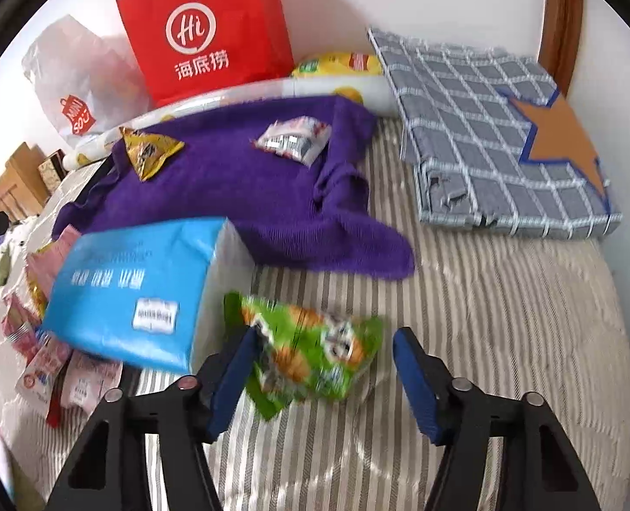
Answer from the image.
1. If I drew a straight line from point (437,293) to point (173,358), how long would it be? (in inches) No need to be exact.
6
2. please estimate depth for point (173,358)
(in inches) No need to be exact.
4
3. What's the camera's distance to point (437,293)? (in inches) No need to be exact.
6
